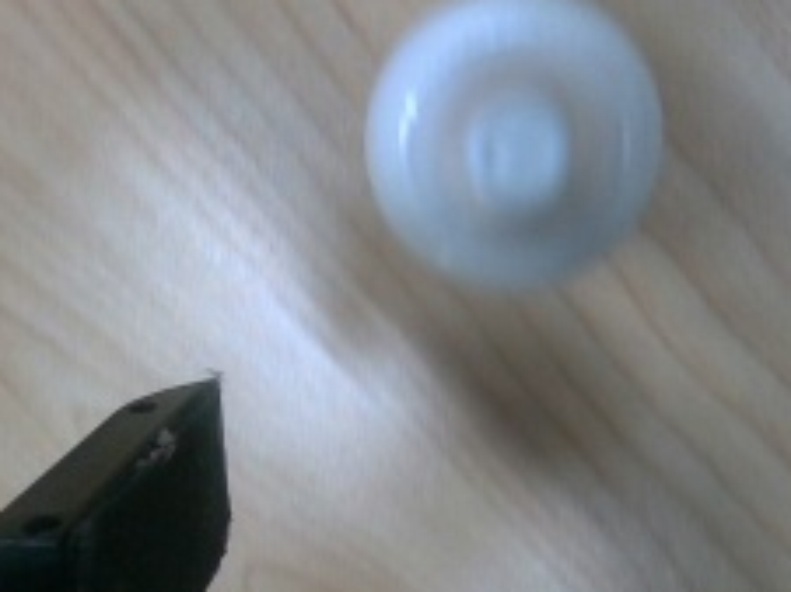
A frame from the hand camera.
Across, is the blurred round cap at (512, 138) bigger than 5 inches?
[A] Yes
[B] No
[B]

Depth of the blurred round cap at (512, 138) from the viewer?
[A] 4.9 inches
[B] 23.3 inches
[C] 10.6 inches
[A]

